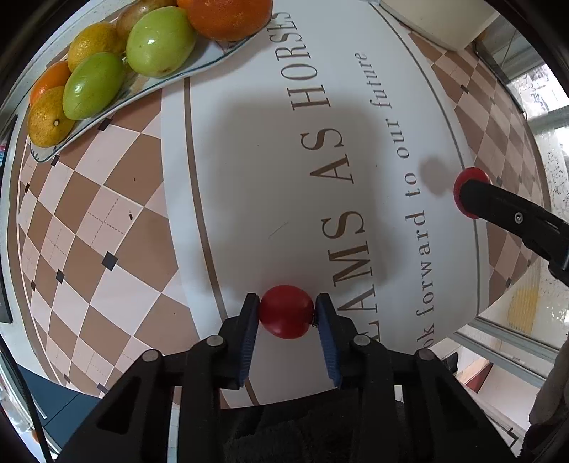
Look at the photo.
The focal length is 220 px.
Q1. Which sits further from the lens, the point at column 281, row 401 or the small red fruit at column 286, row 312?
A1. Of the pair the small red fruit at column 286, row 312 and the point at column 281, row 401, the one farther out is the point at column 281, row 401.

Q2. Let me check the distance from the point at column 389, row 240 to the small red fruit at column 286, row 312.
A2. The distance separating the point at column 389, row 240 and the small red fruit at column 286, row 312 is roughly 8.4 cm.

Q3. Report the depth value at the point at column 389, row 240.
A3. The depth of the point at column 389, row 240 is 13.7 cm.

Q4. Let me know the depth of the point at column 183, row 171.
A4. The point at column 183, row 171 appears at a camera distance of 12.5 cm.

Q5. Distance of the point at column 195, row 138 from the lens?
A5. The range from the camera to the point at column 195, row 138 is 12.5 cm.

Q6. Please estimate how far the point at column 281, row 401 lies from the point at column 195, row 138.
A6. Going straight from the point at column 281, row 401 to the point at column 195, row 138 covers 20.0 cm.

